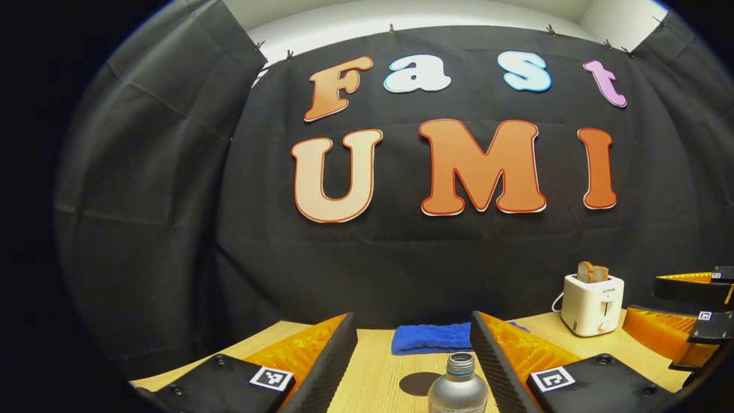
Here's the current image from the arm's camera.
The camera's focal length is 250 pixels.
Prompt: From the camera's point of view, is the surface at <337, 289> or the surface at <332, 348> farther away? Answer in JSON.
Response: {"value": "surface at <337, 289>"}

Prompt: Depth estimate for the surface at <360, 312>, please. (in centimetres) Answer in JSON.
Response: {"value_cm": 64.2}

Prompt: Depth reading at the surface at <284, 51> in centimetres? Answer in JSON.
Response: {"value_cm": 103.4}

Prompt: Where along the depth axis is the surface at <322, 69>, counting from the camera in centimetres? Answer in JSON.
Response: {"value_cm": 85.7}

